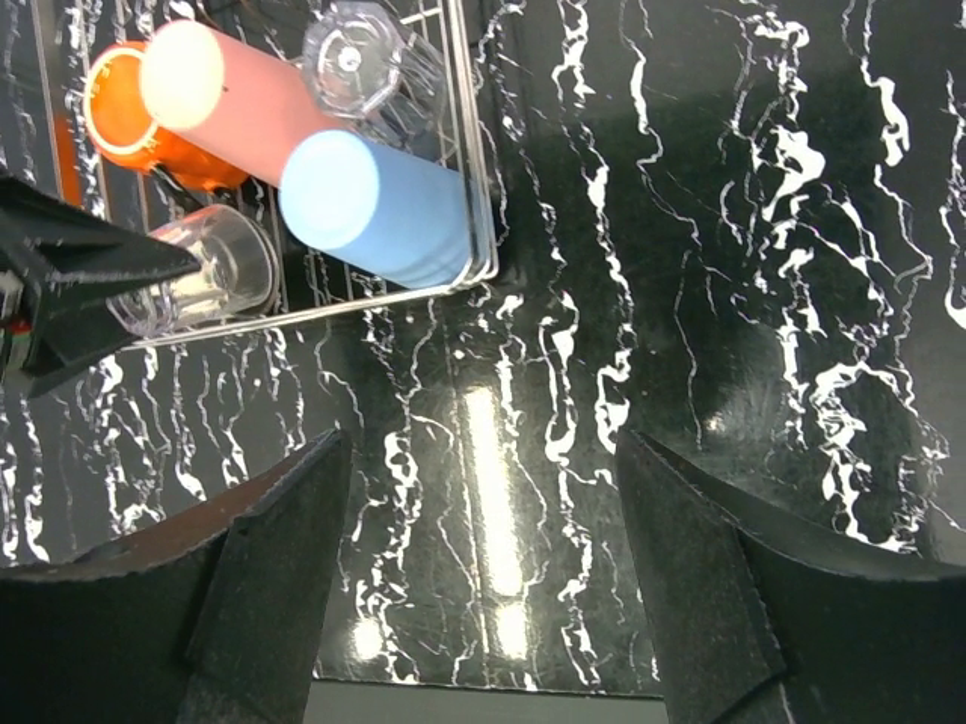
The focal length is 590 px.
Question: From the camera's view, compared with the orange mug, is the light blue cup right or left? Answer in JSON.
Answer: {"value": "right"}

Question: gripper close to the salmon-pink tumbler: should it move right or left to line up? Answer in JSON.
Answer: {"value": "left"}

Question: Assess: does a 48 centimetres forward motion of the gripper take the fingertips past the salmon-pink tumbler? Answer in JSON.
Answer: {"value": true}

